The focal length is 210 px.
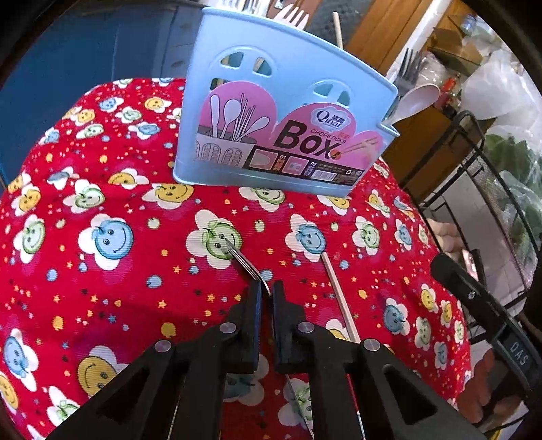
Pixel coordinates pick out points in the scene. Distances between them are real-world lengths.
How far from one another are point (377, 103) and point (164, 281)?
193 mm

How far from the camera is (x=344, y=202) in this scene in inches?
7.99

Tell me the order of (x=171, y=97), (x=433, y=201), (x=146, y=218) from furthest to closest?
(x=433, y=201)
(x=171, y=97)
(x=146, y=218)

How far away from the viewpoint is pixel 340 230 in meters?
0.187

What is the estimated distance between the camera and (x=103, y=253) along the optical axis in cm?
9.6

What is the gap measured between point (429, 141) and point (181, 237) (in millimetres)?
989

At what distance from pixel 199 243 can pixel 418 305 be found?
219mm

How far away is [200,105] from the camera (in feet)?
0.383

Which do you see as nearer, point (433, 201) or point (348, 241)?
point (348, 241)

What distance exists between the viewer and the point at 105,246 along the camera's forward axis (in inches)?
3.85

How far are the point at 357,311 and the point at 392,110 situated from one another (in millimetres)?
175

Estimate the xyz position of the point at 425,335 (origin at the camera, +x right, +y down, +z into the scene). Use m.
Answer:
(0.161, 0.116, 0.149)

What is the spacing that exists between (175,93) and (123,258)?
0.268 meters

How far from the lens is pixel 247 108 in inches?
4.82

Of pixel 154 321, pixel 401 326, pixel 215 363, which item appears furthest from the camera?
pixel 401 326

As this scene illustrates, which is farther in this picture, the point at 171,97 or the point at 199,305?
the point at 171,97

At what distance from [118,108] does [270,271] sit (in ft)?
0.933

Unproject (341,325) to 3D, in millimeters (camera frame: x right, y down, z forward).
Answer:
(52, 76, 132)

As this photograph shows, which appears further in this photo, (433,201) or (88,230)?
(433,201)

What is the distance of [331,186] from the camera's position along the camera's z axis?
0.206m

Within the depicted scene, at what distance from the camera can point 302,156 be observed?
0.165 metres

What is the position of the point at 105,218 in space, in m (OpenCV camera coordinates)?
(-0.109, -0.003, 0.108)

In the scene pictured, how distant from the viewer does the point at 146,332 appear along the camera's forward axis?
8.8cm
